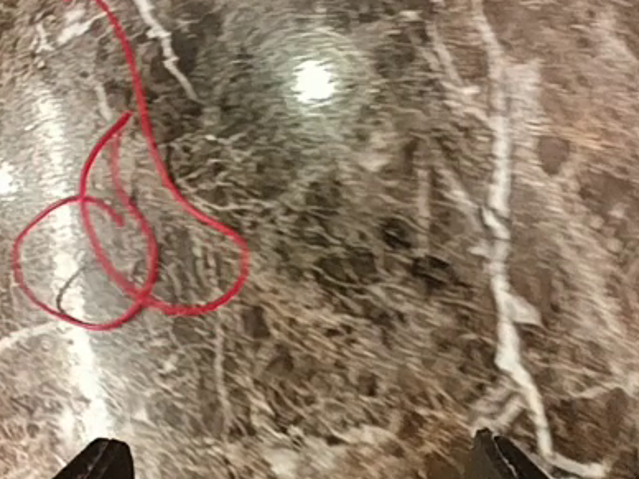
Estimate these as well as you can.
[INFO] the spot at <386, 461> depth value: 18.0 centimetres
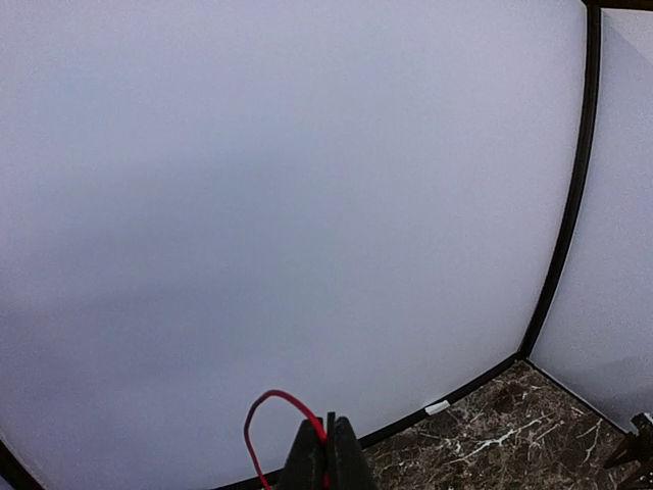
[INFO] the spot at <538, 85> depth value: 50.9 centimetres
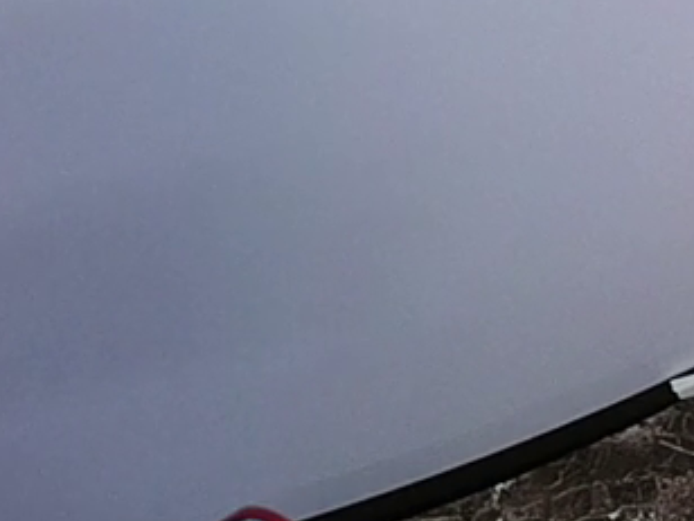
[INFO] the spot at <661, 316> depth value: 61.0 centimetres
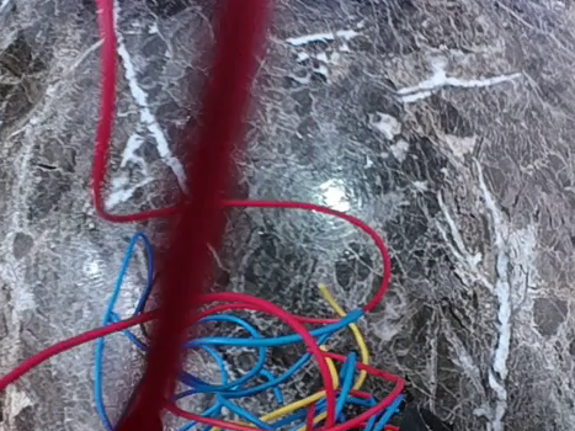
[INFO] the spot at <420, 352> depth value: 14.8 centimetres
